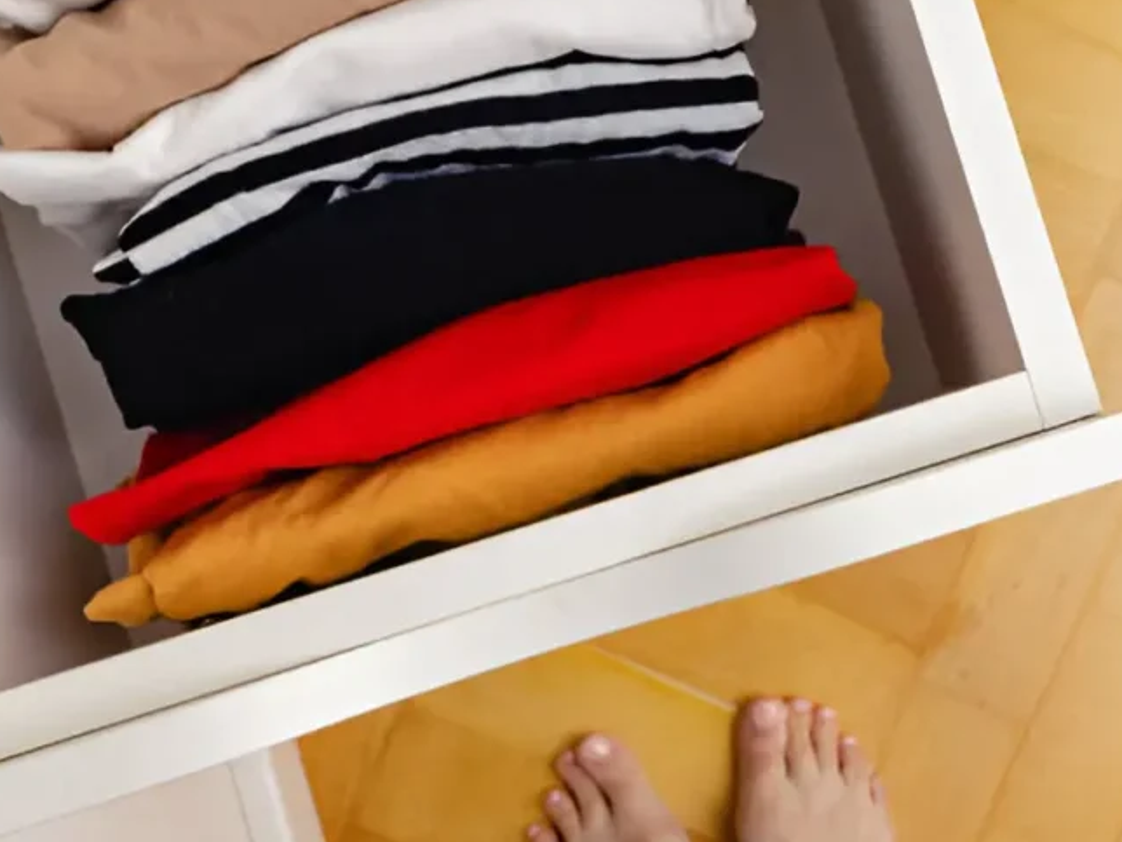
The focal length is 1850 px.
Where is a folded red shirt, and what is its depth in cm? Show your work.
Location: (490, 375)
Endpoints: (72, 515), (837, 262)
Apparent span = sqrt((837 - 72)^2 + (515 - 262)^2) = 806 px
Real span ≈ 30.4 cm
Distance from the camera = focal length * real span / apparent span = 1850 * 30.4 / 806 = 69.8 cm
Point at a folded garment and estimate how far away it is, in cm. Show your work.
Location: (506, 473)
Endpoints: (91, 602), (877, 359)
Apparent span = sqrt((877 - 91)^2 + (602 - 359)^2) = 823 px
Real span ≈ 31.1 cm
Distance from the camera = focal length * real span / apparent span = 1850 * 31.1 / 823 = 69.9 cm
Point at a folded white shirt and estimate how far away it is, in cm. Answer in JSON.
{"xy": [403, 65], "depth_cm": 70.6}
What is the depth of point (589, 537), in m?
0.668
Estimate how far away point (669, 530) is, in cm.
66.9
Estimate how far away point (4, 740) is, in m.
0.673
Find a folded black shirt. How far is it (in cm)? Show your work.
Location: (399, 276)
Endpoints: (100, 358), (790, 185)
Apparent span = sqrt((790 - 100)^2 + (358 - 185)^2) = 711 px
Real span ≈ 27.4 cm
Distance from the camera = focal length * real span / apparent span = 1850 * 27.4 / 711 = 71.3 cm
